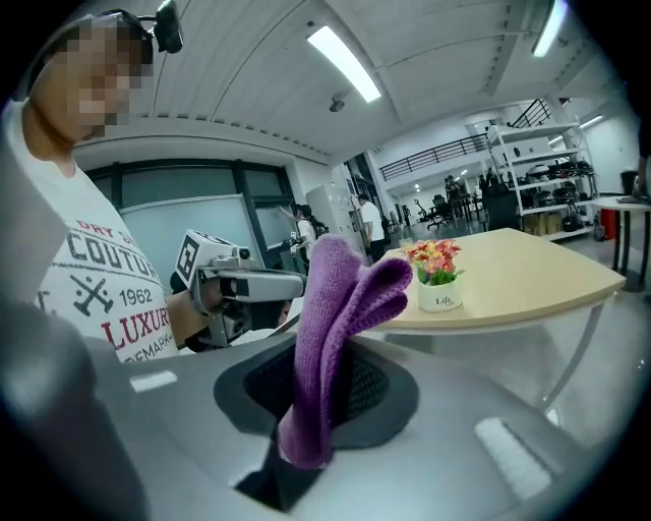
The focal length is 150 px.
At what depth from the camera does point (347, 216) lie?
283.1 cm

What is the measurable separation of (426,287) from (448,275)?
0.226ft

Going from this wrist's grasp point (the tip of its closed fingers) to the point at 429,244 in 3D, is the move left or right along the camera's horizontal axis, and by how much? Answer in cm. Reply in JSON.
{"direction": "right", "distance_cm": 29.9}

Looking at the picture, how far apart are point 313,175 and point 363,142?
1.331 m

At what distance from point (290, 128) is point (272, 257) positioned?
2.139m

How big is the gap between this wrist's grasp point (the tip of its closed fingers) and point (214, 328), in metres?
0.167

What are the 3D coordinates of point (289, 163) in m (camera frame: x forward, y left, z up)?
(2.605, 0.633, 1.788)

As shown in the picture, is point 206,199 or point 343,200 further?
point 343,200

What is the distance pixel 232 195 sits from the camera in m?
2.008

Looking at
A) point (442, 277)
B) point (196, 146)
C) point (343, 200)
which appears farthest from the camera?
point (343, 200)

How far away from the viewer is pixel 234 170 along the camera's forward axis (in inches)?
81.61

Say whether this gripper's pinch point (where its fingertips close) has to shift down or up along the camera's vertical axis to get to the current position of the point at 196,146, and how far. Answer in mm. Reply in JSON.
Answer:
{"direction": "up", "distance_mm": 1447}

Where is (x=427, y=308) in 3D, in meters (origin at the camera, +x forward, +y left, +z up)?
(0.401, -0.317, -0.154)

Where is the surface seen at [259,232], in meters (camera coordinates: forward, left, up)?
(2.194, 0.945, 0.381)

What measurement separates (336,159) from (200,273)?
397.7 cm

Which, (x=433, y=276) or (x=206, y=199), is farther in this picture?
(x=206, y=199)

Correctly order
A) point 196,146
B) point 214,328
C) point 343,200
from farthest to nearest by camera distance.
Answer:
point 343,200 > point 196,146 > point 214,328

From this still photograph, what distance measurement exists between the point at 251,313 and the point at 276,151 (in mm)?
2856

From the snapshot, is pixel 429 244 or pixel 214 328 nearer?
pixel 214 328

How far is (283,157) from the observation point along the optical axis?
7.814ft

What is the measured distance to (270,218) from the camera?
2523 mm

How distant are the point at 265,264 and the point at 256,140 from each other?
1.890 m

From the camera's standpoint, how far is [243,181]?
6.823 feet

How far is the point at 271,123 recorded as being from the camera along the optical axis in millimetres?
1772

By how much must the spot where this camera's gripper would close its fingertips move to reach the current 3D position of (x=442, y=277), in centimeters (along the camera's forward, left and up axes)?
(25.6, -34.0, -0.1)

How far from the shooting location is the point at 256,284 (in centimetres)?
16.5

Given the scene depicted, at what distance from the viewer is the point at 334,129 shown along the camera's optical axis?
2.339m
